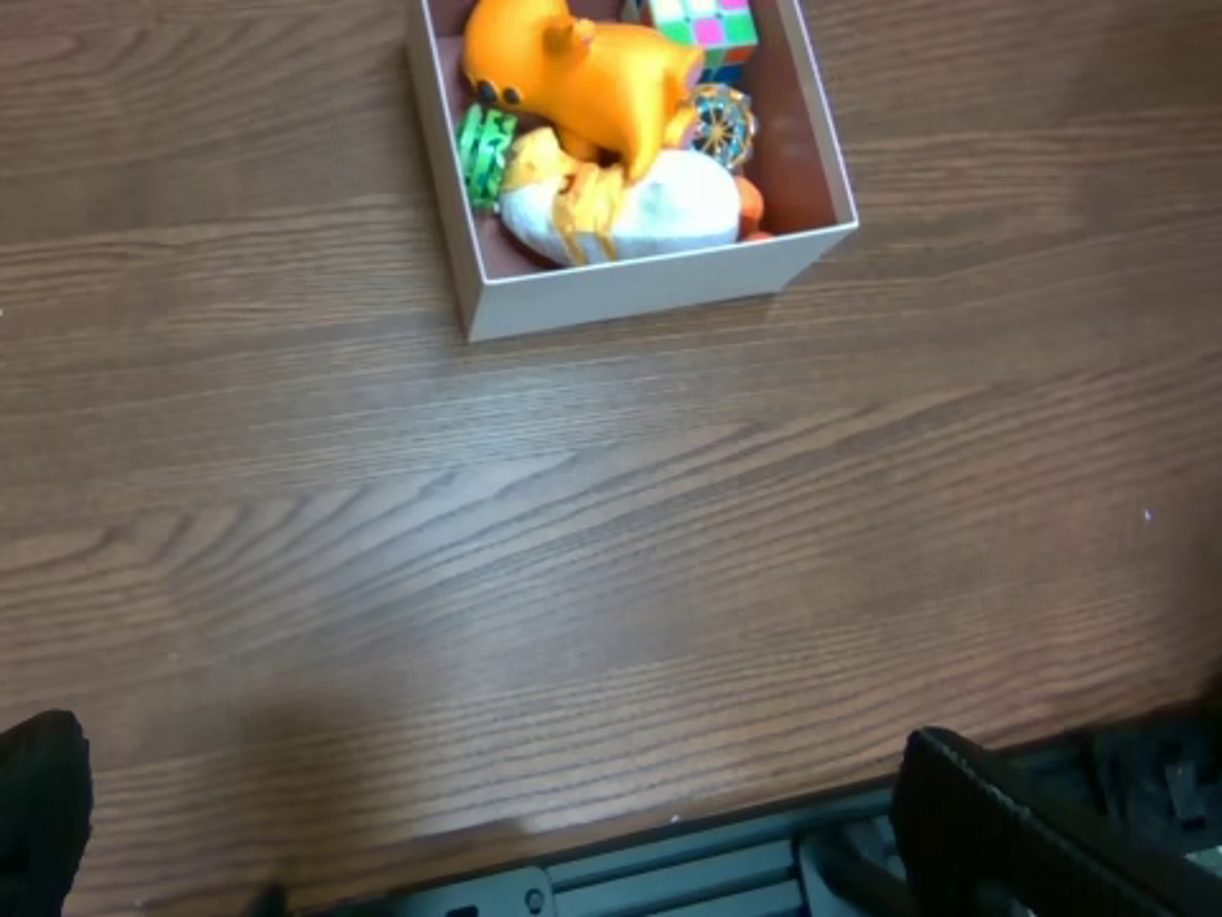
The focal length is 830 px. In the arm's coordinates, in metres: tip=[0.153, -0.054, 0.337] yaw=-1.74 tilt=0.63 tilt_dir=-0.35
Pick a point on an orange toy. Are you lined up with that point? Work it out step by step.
Orange toy: at (591, 75)
Where the gripper would land if lowered vertically: (405, 631)
Offset right in the picture ≈ 0.083 m
Offset up in the picture ≈ 0.278 m
Picture right, in the arm's axes = (cos(yaw), sin(yaw)) = (cos(-1.74), sin(-1.74)) = (-0.168, -0.986)
Picture up, in the arm's axes = (-sin(yaw), cos(yaw)) = (0.986, -0.168)
Move = offset right × picture right + offset up × picture up = 0.083 × (-0.168, -0.986) + 0.278 × (0.986, -0.168) = (0.260, -0.129) m
Goal = tip + move = (0.153, -0.054) + (0.260, -0.129) = (0.413, -0.183) m
Length of the move = √(0.260² + (-0.129)²) = 0.290 m
Lined up (within 0.02 m)? 0.290 ≥ 0.02, so no
